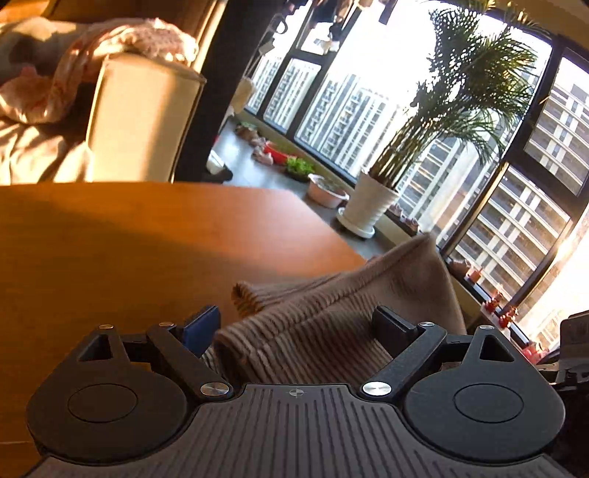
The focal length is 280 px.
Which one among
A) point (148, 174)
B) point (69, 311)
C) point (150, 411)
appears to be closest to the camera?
point (150, 411)

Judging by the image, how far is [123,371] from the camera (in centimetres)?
6.2

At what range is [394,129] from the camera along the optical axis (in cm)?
216.1

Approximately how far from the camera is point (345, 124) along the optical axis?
8.206 ft

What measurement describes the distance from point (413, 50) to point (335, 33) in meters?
0.898

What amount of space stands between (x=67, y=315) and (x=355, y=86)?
280.4cm

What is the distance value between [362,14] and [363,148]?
4.966 ft

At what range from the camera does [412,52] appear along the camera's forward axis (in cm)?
180.2

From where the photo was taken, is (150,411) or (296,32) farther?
(296,32)

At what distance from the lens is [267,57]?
10.181 feet

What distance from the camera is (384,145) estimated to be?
225.6 centimetres

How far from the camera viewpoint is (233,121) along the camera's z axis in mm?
3273

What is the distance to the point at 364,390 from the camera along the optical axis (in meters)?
0.063

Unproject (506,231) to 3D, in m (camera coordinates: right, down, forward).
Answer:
(1.545, -0.091, 1.572)

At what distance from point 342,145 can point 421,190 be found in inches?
37.39

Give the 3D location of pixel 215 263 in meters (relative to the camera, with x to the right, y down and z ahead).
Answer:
(-0.076, 0.019, 0.258)

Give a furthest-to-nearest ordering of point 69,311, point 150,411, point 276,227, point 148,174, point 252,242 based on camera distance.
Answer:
point 148,174 → point 276,227 → point 252,242 → point 69,311 → point 150,411

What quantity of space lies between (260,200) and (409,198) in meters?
1.952

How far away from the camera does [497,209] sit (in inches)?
63.27

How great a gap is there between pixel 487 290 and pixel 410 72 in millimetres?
1898

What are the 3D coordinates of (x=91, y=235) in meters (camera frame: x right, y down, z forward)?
(-0.185, -0.008, 0.200)

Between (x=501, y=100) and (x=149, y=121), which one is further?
(x=501, y=100)

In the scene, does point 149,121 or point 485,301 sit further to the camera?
point 485,301
